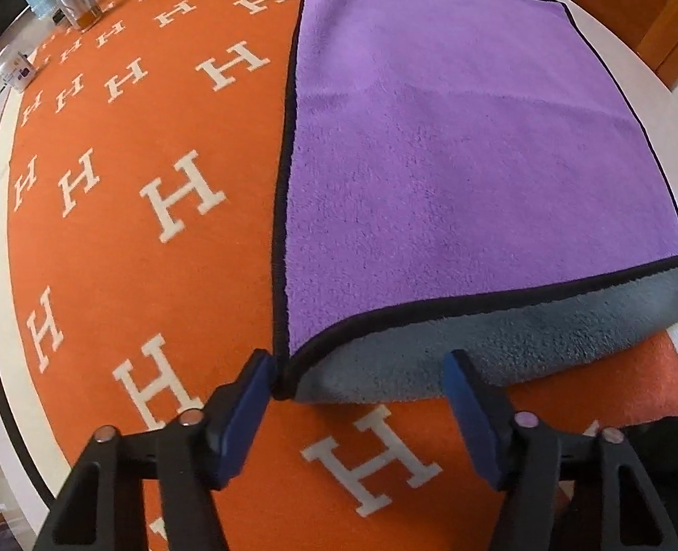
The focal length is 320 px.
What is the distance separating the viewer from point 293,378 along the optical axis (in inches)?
4.48

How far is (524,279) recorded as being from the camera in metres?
0.132

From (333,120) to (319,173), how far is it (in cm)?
3.5

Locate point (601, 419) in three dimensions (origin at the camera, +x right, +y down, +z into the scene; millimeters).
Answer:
(143, 80, 117)

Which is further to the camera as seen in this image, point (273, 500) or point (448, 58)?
point (448, 58)

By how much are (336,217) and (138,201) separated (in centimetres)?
12.6

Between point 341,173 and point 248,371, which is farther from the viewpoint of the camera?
point 341,173

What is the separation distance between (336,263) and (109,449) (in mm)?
114

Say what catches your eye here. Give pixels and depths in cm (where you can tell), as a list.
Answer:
- orange H-patterned tablecloth [114, 245]: 15.9 cm
- purple towel [460, 172]: 14.6 cm
- glass jar [79, 4]
- small white box [19, 71]

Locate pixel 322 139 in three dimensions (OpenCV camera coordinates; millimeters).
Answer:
(-9, -71, 156)

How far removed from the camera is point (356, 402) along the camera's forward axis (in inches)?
4.81

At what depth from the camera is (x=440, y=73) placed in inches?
6.44

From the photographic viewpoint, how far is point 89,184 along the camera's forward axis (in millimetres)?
173

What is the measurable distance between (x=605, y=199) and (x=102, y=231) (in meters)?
0.318

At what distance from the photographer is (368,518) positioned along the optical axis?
0.387 feet

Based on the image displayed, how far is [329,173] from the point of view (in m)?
0.151

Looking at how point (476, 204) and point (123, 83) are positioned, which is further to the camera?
point (123, 83)

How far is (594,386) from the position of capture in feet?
0.399
